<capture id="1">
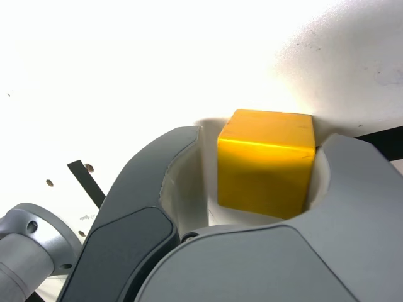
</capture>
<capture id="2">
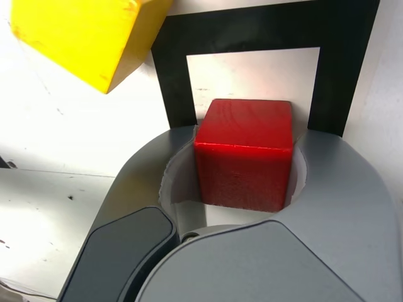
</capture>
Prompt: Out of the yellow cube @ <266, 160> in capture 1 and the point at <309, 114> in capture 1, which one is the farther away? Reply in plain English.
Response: Between the yellow cube @ <266, 160> in capture 1 and the point at <309, 114> in capture 1, the one lying at greater depth is the point at <309, 114> in capture 1.

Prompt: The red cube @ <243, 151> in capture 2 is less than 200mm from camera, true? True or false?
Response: true

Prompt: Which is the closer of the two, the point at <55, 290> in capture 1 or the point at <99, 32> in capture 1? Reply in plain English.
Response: For the point at <55, 290> in capture 1 versus the point at <99, 32> in capture 1, closer to the camera is the point at <99, 32> in capture 1.

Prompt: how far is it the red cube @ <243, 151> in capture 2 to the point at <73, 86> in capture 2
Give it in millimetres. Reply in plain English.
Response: Taking depth into account, the red cube @ <243, 151> in capture 2 and the point at <73, 86> in capture 2 are 115mm apart.

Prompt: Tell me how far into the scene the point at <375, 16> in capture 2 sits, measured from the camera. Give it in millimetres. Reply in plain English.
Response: The depth of the point at <375, 16> in capture 2 is 96mm.

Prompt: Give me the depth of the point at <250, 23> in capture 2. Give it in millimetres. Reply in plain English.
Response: The distance between the lens and the point at <250, 23> in capture 2 is 107mm.

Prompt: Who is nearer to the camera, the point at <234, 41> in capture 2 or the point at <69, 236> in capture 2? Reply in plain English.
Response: Out of the point at <234, 41> in capture 2 and the point at <69, 236> in capture 2, closest to the camera is the point at <234, 41> in capture 2.

